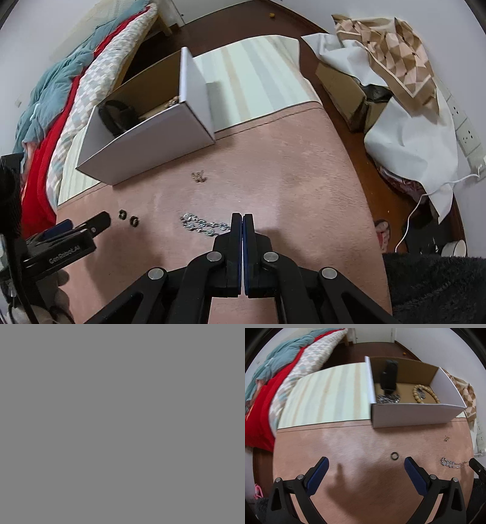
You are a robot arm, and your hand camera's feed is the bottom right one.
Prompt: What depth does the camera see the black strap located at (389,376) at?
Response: 12.9 cm

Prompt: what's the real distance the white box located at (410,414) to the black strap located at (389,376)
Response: 7.1 cm

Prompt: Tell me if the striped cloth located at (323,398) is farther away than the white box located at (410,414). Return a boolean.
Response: true

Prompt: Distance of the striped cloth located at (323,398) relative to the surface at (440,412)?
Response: 23.4 cm

